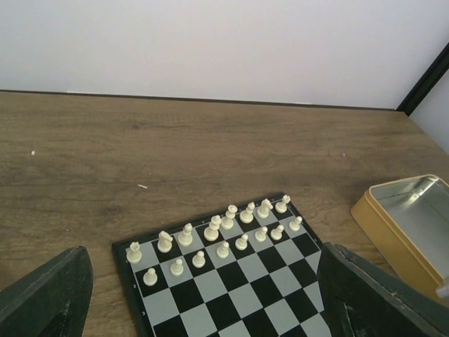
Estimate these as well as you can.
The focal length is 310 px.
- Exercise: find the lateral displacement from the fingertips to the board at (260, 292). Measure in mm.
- 68 mm to the right
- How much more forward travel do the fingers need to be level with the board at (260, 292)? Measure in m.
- About 0.193 m
